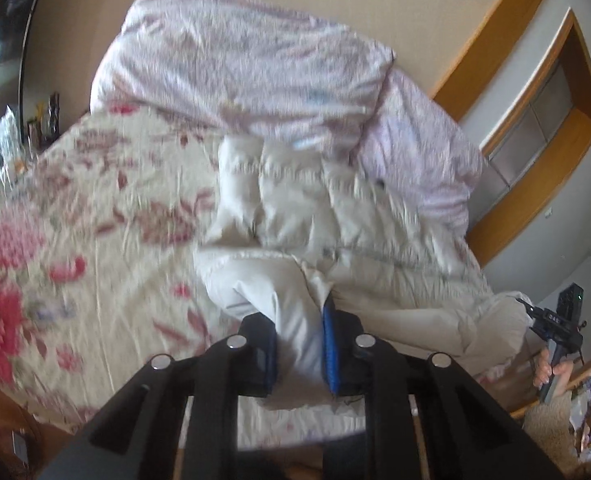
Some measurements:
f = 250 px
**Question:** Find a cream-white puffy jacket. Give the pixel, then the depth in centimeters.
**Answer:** 344,218, 32.7 cm

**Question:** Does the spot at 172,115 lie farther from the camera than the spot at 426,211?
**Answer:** no

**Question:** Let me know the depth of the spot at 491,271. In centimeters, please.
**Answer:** 158.2 cm

